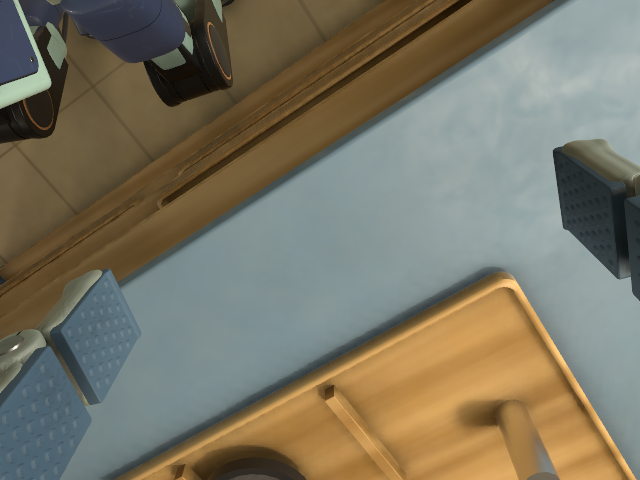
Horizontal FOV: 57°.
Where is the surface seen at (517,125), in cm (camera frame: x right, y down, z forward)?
(13.7, -8.0, 41.2)

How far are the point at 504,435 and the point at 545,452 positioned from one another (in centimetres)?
3.7

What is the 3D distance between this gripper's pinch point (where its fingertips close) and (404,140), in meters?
0.264

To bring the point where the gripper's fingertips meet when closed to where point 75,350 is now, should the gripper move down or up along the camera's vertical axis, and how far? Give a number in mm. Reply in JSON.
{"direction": "down", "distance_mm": 24}

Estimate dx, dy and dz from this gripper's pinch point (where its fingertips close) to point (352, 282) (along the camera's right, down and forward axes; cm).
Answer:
(2.2, 3.0, 29.4)

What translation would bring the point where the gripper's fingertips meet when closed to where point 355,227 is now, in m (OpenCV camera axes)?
(0.023, -0.013, 0.274)

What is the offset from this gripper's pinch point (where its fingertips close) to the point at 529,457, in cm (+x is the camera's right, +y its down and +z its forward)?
(15.3, 15.9, 27.3)

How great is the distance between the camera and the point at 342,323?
48.0cm

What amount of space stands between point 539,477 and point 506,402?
0.255ft

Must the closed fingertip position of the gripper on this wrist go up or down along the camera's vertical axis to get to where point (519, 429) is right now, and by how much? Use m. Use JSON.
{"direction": "down", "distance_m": 0.146}

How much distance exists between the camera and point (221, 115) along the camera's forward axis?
123.5 centimetres

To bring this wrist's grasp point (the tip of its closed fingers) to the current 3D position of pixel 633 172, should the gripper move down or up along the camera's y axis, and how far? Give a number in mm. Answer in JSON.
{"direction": "up", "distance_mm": 19}

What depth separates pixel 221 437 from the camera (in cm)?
52.2

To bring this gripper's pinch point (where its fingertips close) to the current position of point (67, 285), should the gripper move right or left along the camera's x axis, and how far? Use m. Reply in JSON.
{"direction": "left", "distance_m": 0.077}

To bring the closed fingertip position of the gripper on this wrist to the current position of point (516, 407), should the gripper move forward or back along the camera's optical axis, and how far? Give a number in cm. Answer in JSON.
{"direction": "forward", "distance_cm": 32.2}

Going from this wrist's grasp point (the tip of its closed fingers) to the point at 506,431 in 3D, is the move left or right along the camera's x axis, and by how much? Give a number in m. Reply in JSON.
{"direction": "right", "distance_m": 0.147}

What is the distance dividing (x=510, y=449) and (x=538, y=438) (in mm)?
23

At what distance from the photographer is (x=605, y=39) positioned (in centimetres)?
38.8

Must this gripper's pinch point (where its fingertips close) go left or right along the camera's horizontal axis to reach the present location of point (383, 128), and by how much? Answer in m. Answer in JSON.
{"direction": "right", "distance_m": 0.041}

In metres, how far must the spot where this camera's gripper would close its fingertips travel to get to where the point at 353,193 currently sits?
0.267
